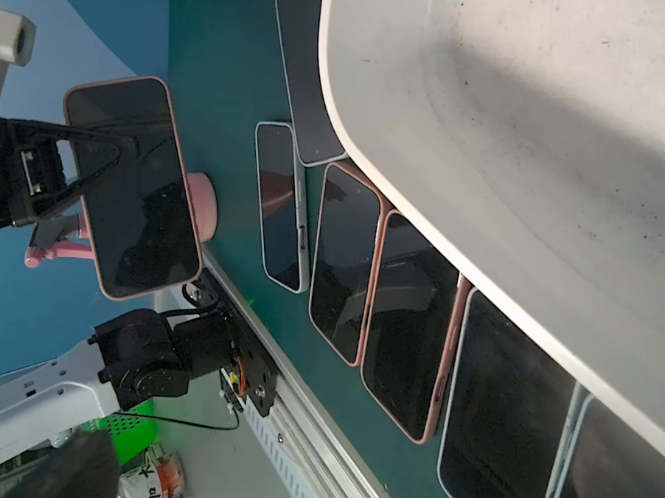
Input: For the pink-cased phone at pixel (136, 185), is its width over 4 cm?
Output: yes
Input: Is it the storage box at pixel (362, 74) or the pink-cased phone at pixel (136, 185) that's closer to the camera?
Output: the storage box
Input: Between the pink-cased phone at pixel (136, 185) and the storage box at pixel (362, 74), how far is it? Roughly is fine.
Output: 18 cm
